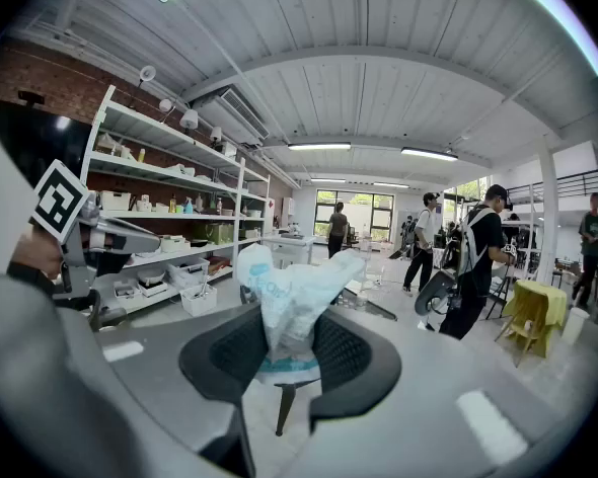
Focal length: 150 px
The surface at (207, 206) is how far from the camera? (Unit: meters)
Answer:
2.30 m.
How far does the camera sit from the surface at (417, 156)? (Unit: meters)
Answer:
2.71 m.
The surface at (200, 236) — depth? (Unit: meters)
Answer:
1.99 m.
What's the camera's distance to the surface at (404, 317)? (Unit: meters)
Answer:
1.57 m.
